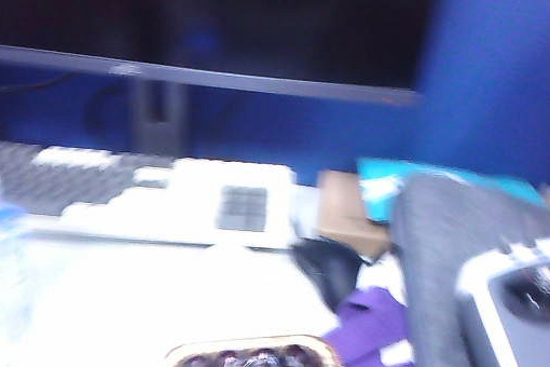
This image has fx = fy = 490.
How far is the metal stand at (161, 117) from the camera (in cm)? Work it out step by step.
Physical span ~ 7.2 cm
Edge pixels: (132, 117), (184, 117)
Apparent span = 184 - 132 = 52 px
Distance from the camera = focal length * physical span / apparent span = 490 * 7.2 / 52 = 67.8 cm
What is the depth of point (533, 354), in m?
0.289
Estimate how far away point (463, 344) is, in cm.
34.0
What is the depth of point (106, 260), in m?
0.526
